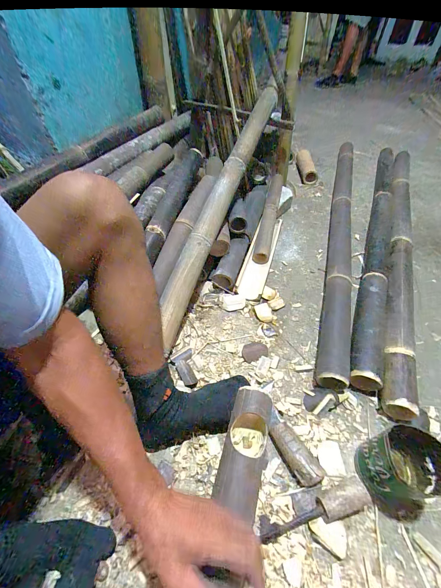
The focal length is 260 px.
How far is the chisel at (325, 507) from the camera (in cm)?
45.2
